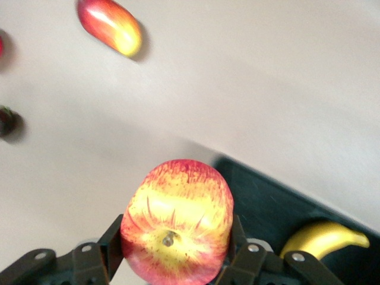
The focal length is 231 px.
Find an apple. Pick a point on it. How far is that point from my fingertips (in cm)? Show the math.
Where the fingertips would meet: pixel (177, 232), depth ~ 16.4 cm
Apple: pixel (177, 223), depth ~ 11.5 cm
Ahead = object depth - fingertip depth = 11.5 - 16.4 = -4.9 cm
Right of the fingertips ~ 0.3 cm
Down from the fingertips ~ -2.3 cm
Straight-line distance = sqrt(ahead**2 + right**2 + down**2) = sqrt((-4.9)**2 + 0.3**2 + (-2.3)**2) = 5.4 cm
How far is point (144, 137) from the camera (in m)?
0.404
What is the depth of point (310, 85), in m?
0.360
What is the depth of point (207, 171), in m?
0.141
